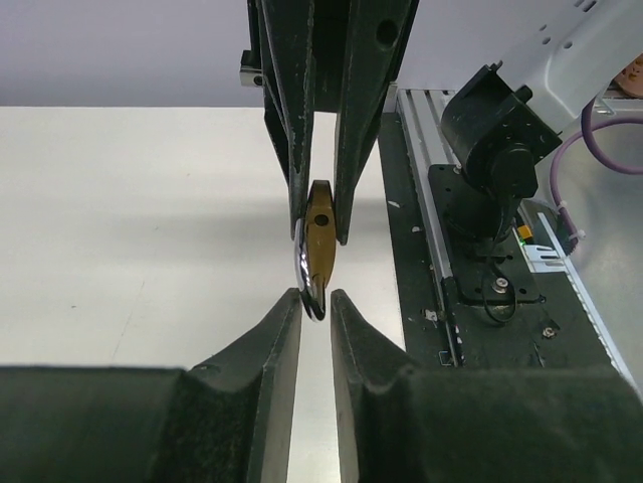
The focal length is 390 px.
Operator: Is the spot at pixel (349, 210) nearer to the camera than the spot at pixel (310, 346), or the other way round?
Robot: spot at pixel (349, 210)
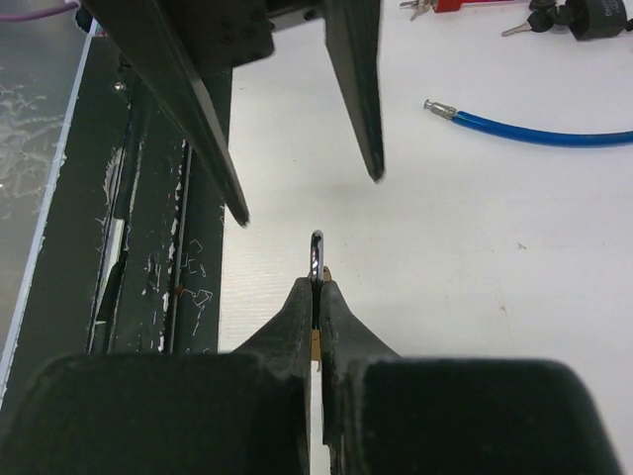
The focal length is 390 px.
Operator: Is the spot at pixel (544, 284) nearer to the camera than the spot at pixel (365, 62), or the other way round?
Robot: spot at pixel (365, 62)
